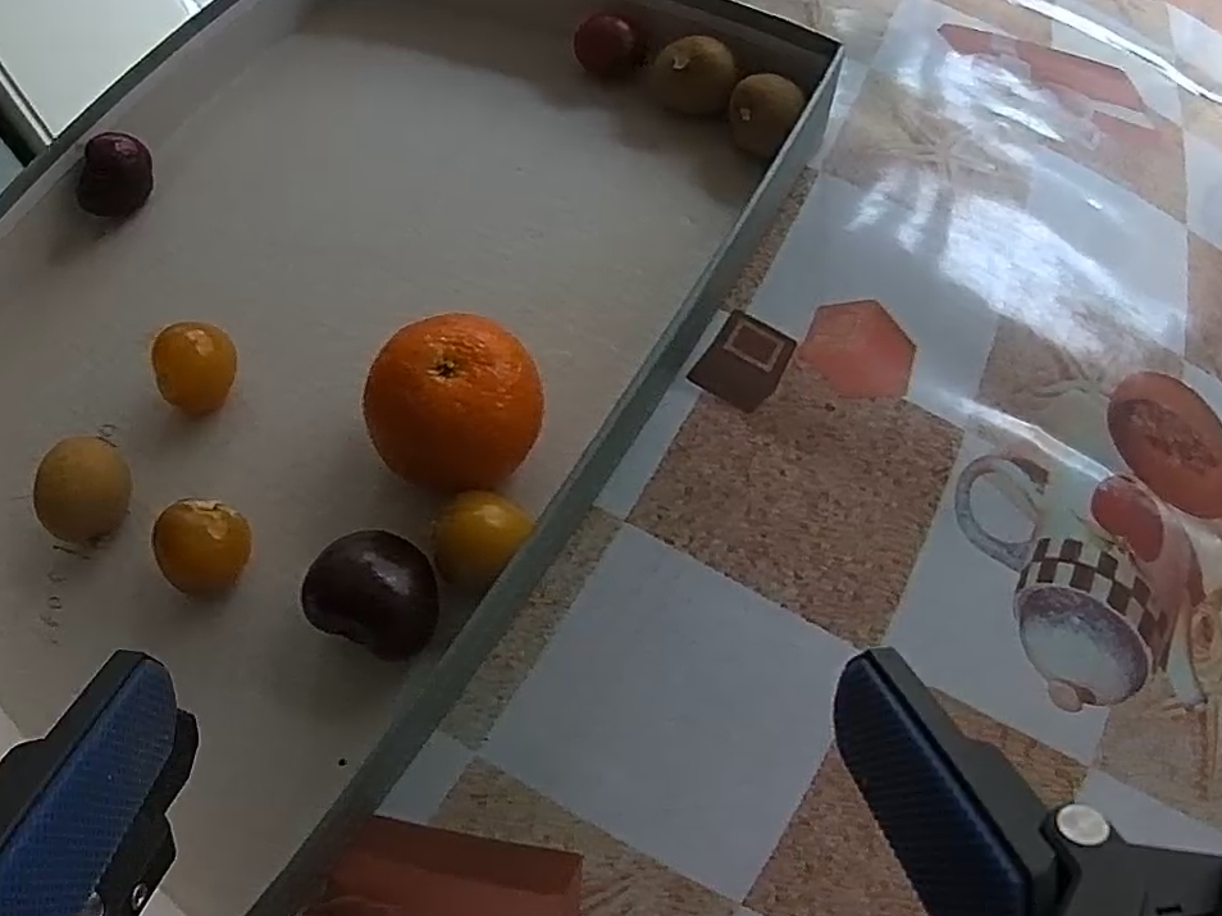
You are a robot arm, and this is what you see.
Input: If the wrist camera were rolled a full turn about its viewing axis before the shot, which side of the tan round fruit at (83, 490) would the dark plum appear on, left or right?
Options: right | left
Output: right
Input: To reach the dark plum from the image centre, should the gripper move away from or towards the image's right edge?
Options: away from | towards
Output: away from
